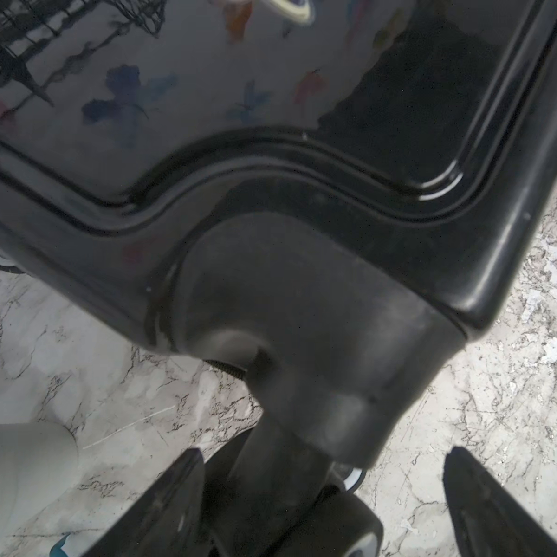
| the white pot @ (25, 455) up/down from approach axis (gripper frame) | Down 5.0 inches. |
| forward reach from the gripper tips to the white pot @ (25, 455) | 3.6 inches. |
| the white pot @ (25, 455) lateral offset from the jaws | Left 8.7 inches. |
